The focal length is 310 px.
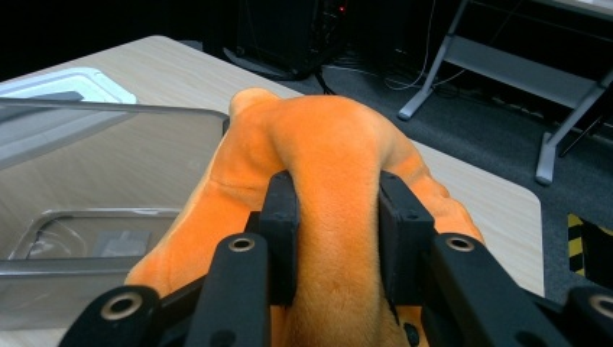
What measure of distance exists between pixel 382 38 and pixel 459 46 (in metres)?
0.43

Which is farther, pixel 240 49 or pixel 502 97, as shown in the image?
pixel 502 97

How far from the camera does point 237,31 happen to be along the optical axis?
5.867ft

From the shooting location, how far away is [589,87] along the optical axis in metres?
1.53

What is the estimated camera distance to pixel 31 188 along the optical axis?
0.34 metres

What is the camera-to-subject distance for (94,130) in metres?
0.29

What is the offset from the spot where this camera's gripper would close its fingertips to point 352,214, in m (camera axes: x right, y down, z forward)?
(0.004, 0.003, -0.027)

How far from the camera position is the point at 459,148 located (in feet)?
5.39

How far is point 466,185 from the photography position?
1.540ft

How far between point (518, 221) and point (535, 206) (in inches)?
2.30

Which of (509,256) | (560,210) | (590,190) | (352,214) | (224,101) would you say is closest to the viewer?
(352,214)

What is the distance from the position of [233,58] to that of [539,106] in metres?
1.97

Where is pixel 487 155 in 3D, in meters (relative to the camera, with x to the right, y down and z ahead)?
(0.961, -0.100, 1.640)

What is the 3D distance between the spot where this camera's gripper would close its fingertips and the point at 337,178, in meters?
0.02

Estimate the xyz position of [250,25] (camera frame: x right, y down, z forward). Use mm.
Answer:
(-304, -835, 1750)

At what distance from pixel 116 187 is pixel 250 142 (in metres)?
0.29

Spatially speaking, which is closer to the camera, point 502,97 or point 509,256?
point 509,256

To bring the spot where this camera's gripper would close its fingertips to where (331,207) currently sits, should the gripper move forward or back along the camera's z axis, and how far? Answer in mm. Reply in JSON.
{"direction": "back", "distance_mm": 27}

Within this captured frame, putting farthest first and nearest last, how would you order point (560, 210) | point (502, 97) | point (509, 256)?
point (502, 97) → point (560, 210) → point (509, 256)

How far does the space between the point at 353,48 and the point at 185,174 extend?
2.14 metres

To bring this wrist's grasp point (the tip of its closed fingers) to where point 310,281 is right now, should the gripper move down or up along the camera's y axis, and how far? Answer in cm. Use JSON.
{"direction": "down", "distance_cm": 1.9}

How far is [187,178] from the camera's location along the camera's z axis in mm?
334

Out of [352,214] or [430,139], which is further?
[430,139]

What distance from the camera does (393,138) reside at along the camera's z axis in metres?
0.12

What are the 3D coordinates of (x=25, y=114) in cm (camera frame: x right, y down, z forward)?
(-24.7, -5.3, 27.5)

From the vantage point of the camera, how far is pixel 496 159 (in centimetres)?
162.3

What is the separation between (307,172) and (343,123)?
2.1 centimetres
